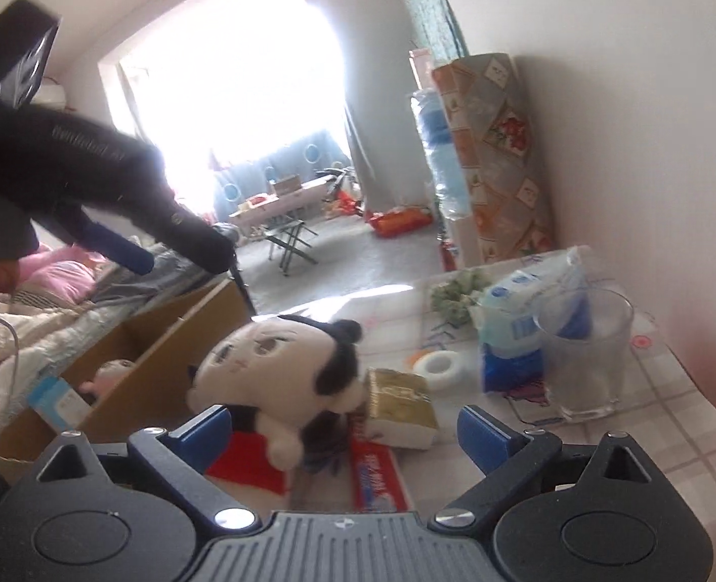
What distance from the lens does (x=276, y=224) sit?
2727 millimetres

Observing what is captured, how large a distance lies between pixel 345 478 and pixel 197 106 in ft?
13.205

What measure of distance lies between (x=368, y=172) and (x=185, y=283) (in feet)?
5.707

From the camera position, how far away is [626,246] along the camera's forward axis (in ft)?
1.668

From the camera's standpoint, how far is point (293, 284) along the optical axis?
7.087 ft

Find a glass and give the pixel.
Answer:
[586, 354]

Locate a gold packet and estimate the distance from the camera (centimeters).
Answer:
[398, 399], 27.2 centimeters

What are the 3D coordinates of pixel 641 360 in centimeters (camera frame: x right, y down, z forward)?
(24.2, 5.3, 25.0)

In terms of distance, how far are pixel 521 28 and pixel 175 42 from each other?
3841 millimetres

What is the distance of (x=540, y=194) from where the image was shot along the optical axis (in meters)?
0.789

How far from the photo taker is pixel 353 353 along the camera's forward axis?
313 mm

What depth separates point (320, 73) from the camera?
125.83 inches

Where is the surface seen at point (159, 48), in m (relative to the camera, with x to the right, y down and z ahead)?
(-2.022, -2.582, 2.939)

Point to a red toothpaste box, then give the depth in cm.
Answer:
(378, 474), 23.6 cm

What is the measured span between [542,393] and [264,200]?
9.034ft

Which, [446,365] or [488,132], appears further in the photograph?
[488,132]

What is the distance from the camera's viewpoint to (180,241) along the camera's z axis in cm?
13.9

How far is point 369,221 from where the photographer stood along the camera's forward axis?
2.504 meters

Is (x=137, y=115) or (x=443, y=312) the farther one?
(x=137, y=115)

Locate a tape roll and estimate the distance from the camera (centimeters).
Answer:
(436, 366), 34.9 centimeters

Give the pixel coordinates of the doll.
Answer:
[277, 369]

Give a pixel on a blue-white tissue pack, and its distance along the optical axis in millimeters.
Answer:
[520,318], 265 millimeters

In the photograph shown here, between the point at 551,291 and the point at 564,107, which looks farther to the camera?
the point at 564,107
